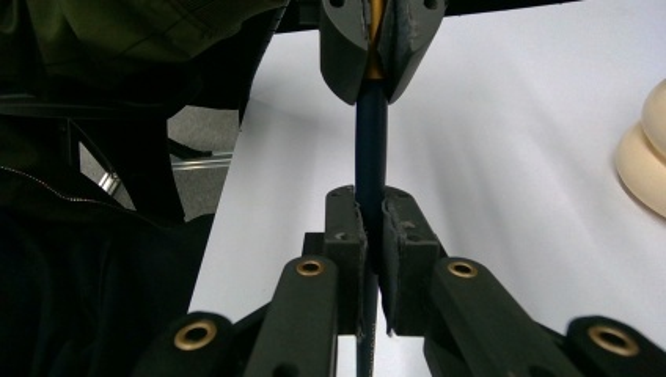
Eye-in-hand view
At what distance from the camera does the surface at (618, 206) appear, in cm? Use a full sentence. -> The camera sees the surface at (618, 206) at a depth of 21.6 cm.
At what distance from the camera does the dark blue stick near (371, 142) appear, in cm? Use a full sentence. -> The camera sees the dark blue stick near (371, 142) at a depth of 8.7 cm.
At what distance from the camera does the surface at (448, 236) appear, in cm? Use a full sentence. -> The camera sees the surface at (448, 236) at a depth of 21.6 cm.
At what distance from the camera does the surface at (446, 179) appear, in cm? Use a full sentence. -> The camera sees the surface at (446, 179) at a depth of 25.0 cm.
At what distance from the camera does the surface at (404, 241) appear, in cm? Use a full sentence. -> The camera sees the surface at (404, 241) at a depth of 7.3 cm.
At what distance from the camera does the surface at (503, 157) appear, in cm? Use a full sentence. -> The camera sees the surface at (503, 157) at a depth of 25.8 cm.
